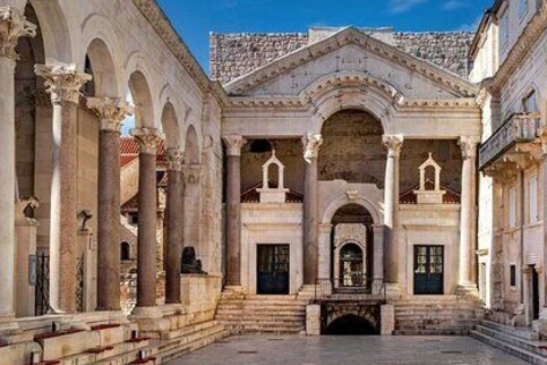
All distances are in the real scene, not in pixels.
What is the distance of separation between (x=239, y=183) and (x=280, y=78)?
4.49 m

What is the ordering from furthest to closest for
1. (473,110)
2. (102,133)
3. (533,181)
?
(473,110), (533,181), (102,133)

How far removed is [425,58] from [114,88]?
25566 mm

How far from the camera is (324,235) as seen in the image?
1582 inches

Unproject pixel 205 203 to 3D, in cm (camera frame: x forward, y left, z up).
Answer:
(3560, 243, -74)

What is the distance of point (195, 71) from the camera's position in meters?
33.4

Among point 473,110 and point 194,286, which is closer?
point 194,286

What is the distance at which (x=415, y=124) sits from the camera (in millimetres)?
38343

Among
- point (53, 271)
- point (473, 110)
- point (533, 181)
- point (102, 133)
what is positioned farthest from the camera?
point (473, 110)

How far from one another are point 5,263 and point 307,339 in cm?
1741

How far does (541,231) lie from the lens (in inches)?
1104

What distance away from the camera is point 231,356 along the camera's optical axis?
25.5 m

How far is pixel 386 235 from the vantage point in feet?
125

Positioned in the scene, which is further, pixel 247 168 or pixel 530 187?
pixel 247 168

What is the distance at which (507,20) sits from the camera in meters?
33.3

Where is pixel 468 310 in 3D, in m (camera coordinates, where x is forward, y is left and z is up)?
(35.85, -7.13, -4.66)

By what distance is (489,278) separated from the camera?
35396mm

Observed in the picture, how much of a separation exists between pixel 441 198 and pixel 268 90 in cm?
822

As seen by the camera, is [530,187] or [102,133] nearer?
[102,133]

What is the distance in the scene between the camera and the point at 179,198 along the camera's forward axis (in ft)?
103

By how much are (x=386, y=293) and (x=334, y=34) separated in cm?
1024

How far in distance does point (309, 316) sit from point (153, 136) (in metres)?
10.7

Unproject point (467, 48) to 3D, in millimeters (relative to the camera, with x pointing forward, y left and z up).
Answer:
(46047, -9210, 6378)
